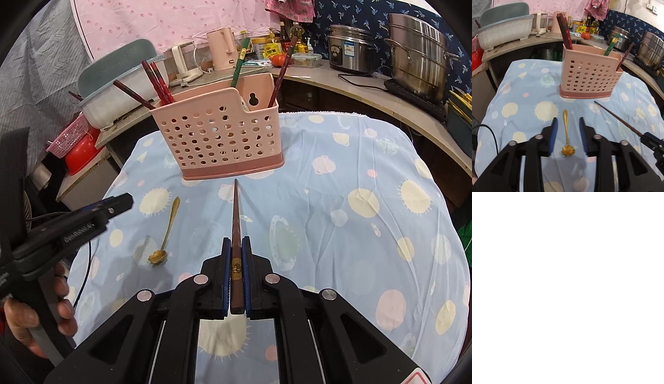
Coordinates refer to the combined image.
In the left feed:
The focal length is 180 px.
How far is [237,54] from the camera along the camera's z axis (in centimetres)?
74.6

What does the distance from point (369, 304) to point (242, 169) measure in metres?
0.268

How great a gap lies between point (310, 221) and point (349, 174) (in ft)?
0.374

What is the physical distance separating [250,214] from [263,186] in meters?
0.053

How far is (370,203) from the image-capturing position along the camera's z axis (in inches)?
8.19

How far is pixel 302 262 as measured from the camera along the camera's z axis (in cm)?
19.0

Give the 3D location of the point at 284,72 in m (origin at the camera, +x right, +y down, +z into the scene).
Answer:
(0.068, -0.184, 0.215)

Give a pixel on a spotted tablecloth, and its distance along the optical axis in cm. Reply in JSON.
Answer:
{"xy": [369, 165], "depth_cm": 24.9}

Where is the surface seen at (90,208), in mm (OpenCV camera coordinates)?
(-110, 7, 104)

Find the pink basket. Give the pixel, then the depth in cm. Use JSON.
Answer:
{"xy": [218, 135], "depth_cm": 25.4}

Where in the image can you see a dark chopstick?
(236, 218)

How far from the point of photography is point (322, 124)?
1.092ft

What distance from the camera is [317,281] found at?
0.171 m

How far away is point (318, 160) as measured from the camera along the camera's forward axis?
0.287 meters

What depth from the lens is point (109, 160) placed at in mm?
602

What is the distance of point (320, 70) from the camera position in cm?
64.0

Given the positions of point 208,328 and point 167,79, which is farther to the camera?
point 167,79

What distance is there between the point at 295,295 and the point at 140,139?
0.602 m

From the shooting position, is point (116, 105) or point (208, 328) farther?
point (116, 105)
